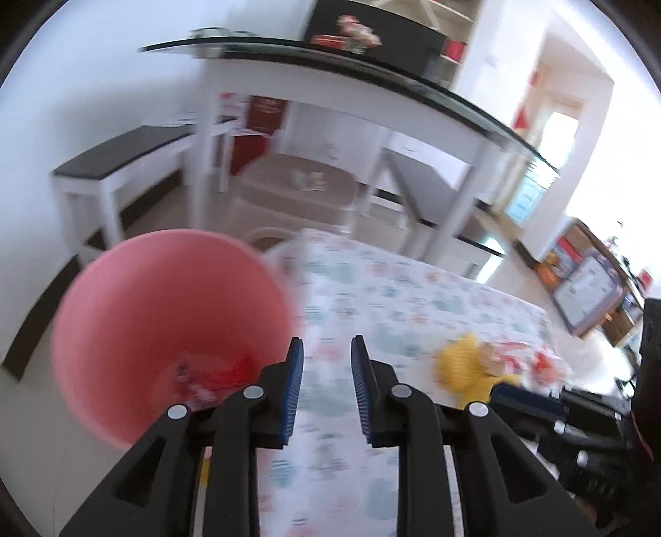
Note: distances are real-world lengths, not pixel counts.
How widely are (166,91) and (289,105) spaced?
689 millimetres

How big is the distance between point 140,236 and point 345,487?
11.61 inches

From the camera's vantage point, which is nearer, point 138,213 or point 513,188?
point 138,213

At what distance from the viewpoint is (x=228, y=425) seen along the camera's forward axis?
0.197ft

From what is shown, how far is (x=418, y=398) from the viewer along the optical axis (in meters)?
0.072

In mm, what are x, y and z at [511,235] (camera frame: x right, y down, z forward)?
(2141, -538, 2403)

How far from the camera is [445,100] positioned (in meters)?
0.284

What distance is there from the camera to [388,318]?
287mm

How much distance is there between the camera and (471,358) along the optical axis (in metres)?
0.250

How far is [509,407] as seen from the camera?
0.098m

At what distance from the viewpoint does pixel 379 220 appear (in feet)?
5.064

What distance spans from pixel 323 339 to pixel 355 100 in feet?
1.351

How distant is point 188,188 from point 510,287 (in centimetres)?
229.1

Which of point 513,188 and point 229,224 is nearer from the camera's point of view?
point 229,224

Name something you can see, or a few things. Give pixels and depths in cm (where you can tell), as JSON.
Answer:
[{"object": "white table", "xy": [330, 94], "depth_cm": 37.3}, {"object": "bench", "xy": [123, 156]}]

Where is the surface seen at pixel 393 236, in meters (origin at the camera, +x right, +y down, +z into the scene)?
(0.376, -0.262, 1.452)

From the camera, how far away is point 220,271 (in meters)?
0.249

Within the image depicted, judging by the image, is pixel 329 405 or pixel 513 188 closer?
pixel 329 405
